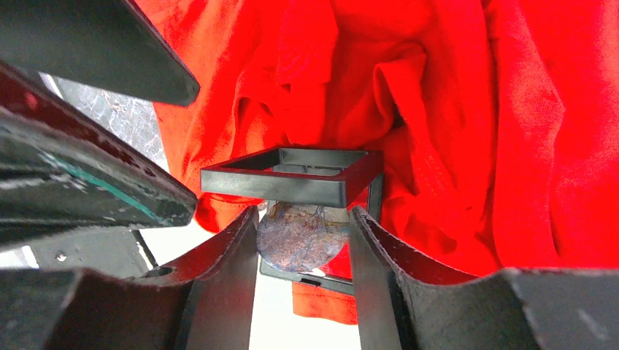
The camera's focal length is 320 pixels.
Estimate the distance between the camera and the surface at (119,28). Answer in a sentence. Its depth is about 10.2 centimetres.
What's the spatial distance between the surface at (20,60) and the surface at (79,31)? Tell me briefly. Straight line: 2.4 centimetres.
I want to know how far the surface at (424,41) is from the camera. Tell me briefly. Somewhere near 16.4 centimetres.
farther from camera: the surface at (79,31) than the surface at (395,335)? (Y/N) Y
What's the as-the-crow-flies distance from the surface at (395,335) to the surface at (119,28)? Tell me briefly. Around 12.1 centimetres, point to point.
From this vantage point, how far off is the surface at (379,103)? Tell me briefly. Somewhere near 17.0 centimetres.
